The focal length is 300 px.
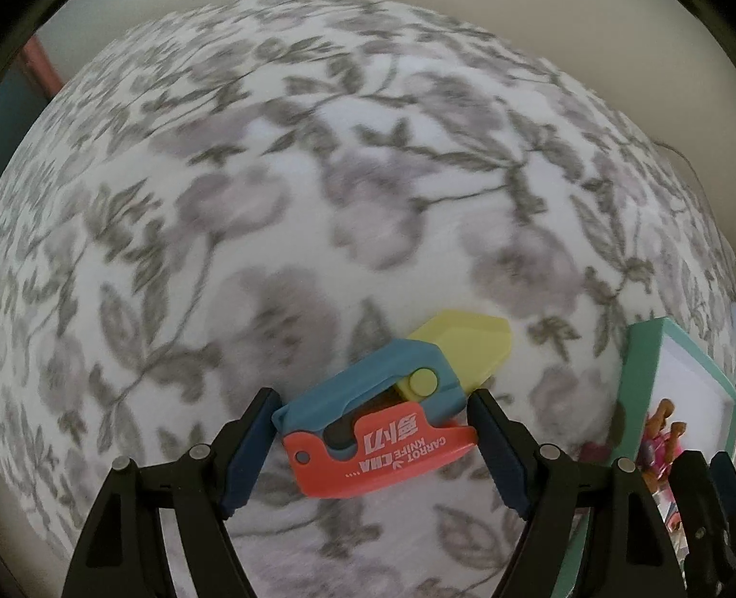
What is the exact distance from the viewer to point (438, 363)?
0.358ft

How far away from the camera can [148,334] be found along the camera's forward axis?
0.120 metres

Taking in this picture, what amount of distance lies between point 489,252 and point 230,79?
0.746 ft

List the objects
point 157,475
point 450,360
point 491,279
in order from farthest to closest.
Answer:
point 491,279
point 450,360
point 157,475

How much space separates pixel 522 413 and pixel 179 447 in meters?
0.169

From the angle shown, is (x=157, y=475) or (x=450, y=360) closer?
(x=157, y=475)

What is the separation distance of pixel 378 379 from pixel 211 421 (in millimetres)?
81

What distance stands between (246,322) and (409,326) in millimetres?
73

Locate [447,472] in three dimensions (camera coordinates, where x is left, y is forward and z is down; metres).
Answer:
(-0.036, 0.115, 0.079)

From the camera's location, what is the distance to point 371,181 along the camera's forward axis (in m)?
0.145

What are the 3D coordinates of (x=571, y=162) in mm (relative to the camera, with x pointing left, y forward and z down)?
(-144, 158, -100)

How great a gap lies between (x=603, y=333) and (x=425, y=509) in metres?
0.141

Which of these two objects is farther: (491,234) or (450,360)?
(491,234)

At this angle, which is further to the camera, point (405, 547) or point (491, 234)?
point (491, 234)

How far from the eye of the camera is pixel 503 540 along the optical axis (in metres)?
0.105

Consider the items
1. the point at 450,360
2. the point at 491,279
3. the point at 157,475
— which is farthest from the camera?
the point at 491,279

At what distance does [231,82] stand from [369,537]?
30.6cm

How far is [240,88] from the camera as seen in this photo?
0.535ft

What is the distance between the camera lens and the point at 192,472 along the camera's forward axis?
61 mm

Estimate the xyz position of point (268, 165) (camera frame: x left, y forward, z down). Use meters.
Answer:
(0.055, 0.145, -0.074)

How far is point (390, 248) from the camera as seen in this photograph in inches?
5.41

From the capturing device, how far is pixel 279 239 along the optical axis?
135mm

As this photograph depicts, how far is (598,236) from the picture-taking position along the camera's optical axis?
15.0cm
